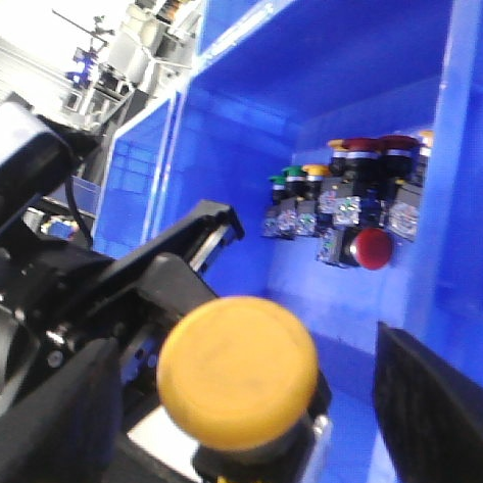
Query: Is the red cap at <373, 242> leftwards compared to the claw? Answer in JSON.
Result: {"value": false}
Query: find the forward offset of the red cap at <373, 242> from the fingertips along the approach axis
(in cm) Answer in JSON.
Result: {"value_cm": 32.5}
